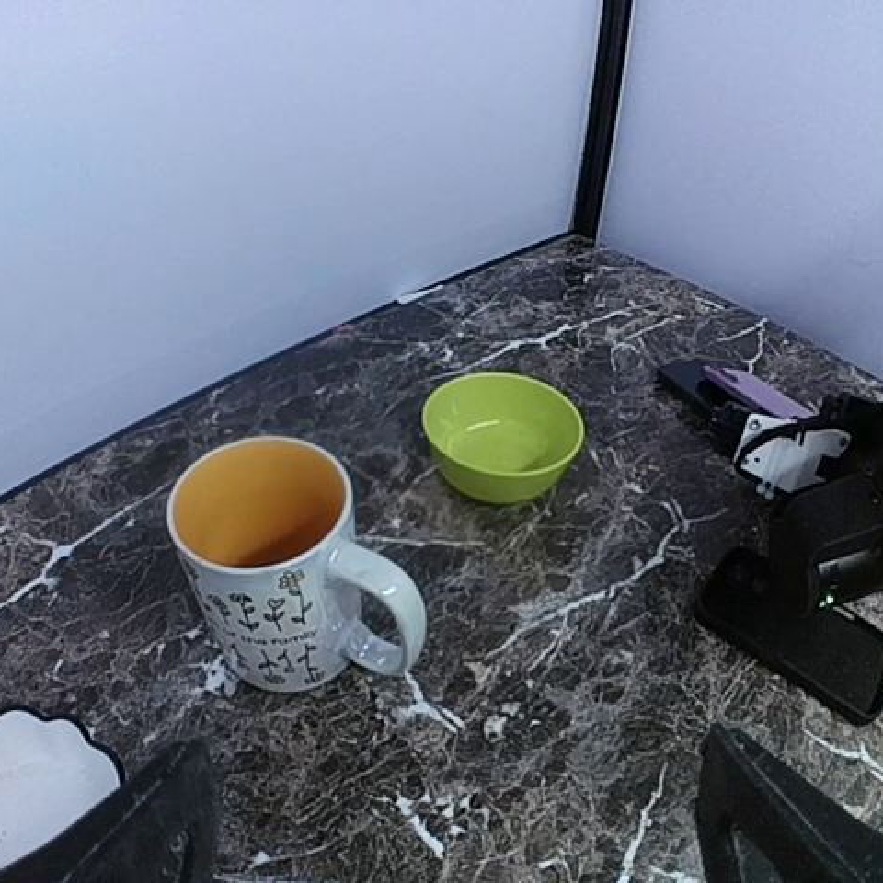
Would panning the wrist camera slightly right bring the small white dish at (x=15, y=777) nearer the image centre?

No

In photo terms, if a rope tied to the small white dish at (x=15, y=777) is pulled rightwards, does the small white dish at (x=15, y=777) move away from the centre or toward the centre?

Toward the centre

